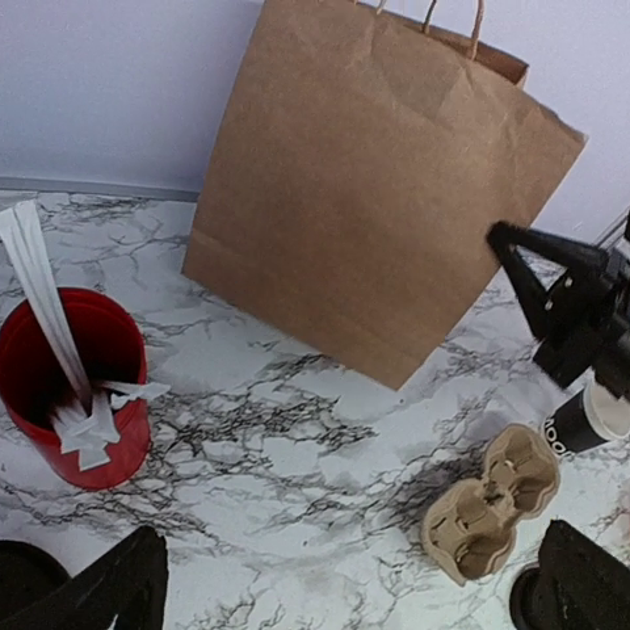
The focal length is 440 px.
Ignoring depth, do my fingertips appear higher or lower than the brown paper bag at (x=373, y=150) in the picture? lower
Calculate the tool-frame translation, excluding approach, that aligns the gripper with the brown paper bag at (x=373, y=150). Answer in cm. 1.5 centimeters right, then 7.5 centimeters up
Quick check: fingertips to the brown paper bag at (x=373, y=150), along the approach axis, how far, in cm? approximately 23.2 centimeters
